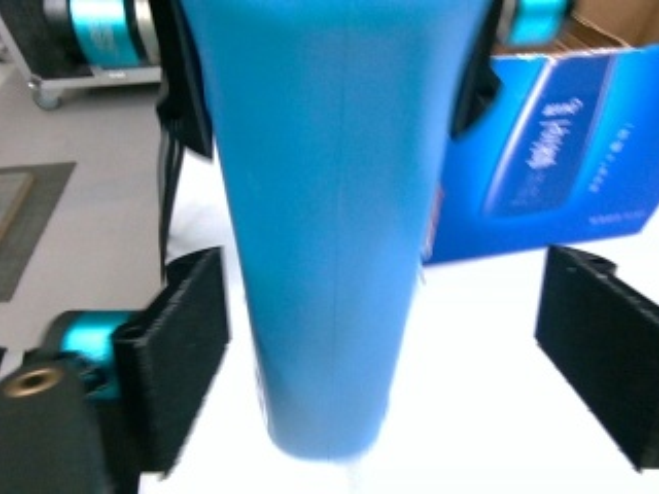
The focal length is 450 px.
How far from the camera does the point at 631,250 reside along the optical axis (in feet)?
1.16

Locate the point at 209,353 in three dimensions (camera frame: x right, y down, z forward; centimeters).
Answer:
(-2.3, 2.0, 8.5)

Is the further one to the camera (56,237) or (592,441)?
(56,237)

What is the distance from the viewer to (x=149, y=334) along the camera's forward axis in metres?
0.06

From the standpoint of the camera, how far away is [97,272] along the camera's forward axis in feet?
3.88

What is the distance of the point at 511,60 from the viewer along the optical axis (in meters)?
0.23

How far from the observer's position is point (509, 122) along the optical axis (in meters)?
0.26

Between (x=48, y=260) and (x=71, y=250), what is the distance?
0.06 meters

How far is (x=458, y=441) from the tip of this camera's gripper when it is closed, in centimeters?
19.0

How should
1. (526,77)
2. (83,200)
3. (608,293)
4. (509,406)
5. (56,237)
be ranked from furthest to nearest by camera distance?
(83,200)
(56,237)
(509,406)
(526,77)
(608,293)

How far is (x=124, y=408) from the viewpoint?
0.215 ft

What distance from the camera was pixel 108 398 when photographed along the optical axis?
6.5 centimetres

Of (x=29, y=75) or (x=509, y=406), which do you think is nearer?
(x=509, y=406)

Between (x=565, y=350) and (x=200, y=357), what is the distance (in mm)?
70

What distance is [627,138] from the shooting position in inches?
10.99

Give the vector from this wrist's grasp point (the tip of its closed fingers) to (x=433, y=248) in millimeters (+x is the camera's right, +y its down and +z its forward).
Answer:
(67, -6, 218)

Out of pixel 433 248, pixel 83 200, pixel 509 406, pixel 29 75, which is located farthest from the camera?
pixel 29 75

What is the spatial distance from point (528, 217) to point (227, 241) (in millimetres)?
235

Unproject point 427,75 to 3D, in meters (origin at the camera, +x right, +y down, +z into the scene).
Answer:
(0.017, -0.030, 0.076)

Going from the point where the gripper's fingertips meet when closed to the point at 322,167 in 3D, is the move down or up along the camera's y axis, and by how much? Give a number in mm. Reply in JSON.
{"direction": "up", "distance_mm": 21}

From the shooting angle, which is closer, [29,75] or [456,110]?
[456,110]

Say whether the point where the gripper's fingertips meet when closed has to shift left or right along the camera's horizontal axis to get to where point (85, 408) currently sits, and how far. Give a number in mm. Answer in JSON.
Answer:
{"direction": "left", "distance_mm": 38}

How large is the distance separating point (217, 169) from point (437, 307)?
255 mm

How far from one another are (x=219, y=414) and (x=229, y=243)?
0.14 m

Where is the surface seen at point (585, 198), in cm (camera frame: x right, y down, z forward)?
(18.3, -3.5, 31.5)

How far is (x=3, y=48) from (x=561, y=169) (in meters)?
2.76

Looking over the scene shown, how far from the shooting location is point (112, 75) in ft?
5.54
